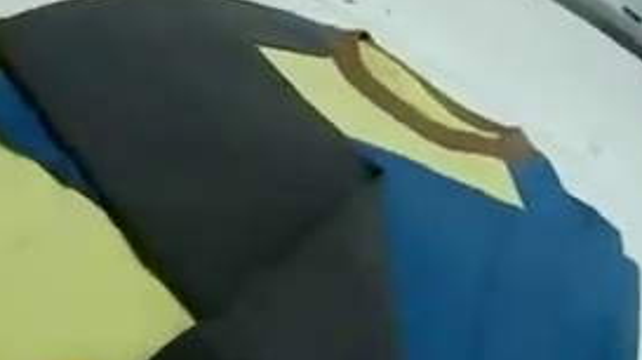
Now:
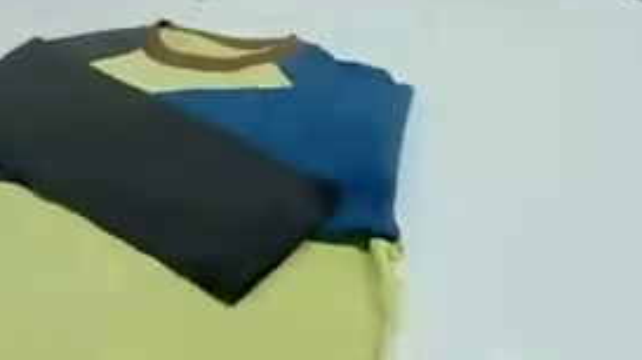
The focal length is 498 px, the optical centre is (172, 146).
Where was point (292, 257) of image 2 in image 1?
out of view
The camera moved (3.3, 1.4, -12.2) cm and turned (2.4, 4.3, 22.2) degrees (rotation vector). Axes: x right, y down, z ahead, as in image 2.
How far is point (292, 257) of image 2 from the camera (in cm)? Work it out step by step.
In image 1: out of view, so can't triangulate
Depth by eye ≈ 23.0 cm
